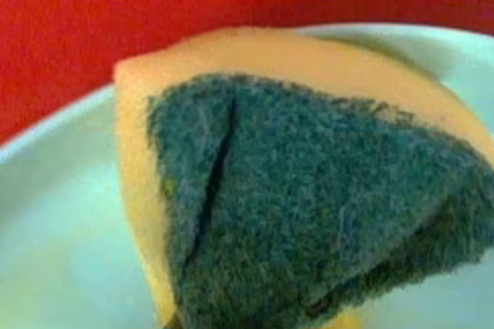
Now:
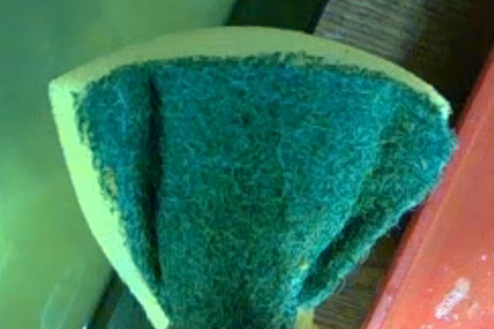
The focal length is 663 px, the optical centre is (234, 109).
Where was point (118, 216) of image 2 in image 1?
moved
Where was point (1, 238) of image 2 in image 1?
out of view
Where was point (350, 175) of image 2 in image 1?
moved
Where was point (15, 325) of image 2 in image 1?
out of view
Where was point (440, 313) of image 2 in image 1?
out of view
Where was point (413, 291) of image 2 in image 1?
out of view
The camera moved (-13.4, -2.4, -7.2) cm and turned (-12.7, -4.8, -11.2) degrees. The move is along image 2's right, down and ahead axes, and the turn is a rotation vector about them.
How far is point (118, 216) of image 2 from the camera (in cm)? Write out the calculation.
In image 1: it moved, so can't triangulate
Depth by eye ≈ 8.1 cm
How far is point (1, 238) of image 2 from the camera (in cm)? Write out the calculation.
In image 1: out of view, so can't triangulate
Depth by eye ≈ 15.0 cm
